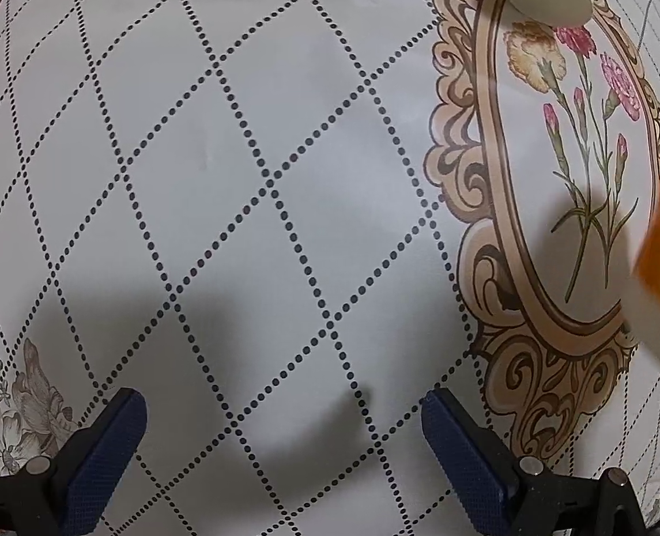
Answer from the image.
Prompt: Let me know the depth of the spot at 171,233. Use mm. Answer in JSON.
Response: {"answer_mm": 135}

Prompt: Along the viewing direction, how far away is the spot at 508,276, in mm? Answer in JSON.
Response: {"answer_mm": 149}

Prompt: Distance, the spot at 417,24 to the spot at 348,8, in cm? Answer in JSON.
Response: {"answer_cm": 3.4}

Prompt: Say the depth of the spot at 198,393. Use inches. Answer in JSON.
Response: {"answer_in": 5.5}

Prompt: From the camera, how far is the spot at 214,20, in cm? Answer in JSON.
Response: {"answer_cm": 13.1}

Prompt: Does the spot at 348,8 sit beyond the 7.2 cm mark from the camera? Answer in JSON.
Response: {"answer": true}

